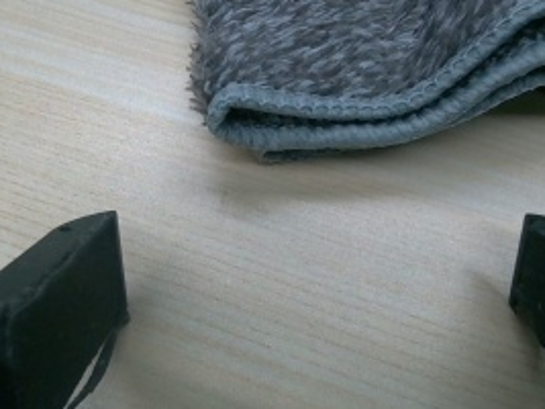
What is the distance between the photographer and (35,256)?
6.8 cm

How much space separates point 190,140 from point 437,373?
0.083 meters

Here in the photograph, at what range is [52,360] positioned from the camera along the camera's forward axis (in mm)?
64

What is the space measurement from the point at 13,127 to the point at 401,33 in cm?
10.9

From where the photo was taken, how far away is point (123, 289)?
9.0 centimetres

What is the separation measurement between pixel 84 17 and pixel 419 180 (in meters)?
0.118

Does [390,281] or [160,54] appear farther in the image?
[160,54]

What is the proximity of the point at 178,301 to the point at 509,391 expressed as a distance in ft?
0.239

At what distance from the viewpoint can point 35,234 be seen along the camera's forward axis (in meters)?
0.109

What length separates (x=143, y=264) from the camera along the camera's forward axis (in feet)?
0.344

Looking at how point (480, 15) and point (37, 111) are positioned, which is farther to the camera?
point (37, 111)

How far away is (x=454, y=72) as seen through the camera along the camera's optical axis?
97mm

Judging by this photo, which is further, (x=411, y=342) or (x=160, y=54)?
(x=160, y=54)

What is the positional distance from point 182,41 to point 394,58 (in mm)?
67

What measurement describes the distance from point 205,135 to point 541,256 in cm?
8.5

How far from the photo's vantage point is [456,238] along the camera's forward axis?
0.107m

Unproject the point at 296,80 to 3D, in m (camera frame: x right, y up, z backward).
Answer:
(0.006, 0.029, -0.102)

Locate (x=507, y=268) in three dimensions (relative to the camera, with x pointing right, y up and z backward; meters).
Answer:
(0.055, -0.015, -0.103)

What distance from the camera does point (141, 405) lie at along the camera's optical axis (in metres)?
0.091

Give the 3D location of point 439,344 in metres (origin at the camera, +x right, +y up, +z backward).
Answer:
(0.036, -0.030, -0.096)

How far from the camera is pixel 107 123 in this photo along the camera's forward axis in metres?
0.125
